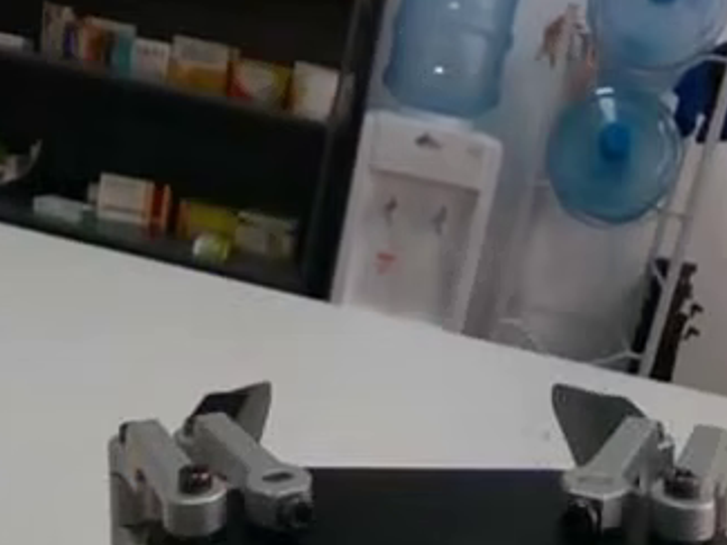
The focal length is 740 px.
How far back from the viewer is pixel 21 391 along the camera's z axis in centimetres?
43.5

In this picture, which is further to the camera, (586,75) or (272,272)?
(272,272)

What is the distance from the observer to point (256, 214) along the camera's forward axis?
1.901 metres

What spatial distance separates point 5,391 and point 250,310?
0.725 ft

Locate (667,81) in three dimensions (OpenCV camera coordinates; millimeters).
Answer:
(644, -404, 1516)

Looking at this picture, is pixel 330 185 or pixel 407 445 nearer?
pixel 407 445

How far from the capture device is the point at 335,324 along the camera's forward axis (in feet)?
2.058

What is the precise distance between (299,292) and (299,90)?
475 mm

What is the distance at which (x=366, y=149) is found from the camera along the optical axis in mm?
1522

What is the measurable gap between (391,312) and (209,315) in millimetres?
1078

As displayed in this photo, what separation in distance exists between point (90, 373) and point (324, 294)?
52.55 inches

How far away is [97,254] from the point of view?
2.202ft

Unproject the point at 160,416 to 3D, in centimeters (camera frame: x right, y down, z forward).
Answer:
(-11.9, 8.3, 43.9)

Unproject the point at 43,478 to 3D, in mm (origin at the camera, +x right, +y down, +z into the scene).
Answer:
(-156, 100, 367)

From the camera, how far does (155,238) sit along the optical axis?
6.009 feet

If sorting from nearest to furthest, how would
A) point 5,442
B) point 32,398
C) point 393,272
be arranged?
point 5,442 → point 32,398 → point 393,272

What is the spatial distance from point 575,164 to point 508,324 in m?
0.511

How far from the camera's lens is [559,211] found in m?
1.865

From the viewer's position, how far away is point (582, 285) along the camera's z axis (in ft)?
6.271

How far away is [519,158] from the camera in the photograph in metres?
1.805

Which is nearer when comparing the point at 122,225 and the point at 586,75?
the point at 586,75

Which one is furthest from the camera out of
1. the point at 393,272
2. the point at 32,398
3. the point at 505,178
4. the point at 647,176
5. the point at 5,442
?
the point at 505,178

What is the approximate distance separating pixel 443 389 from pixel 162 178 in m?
1.576
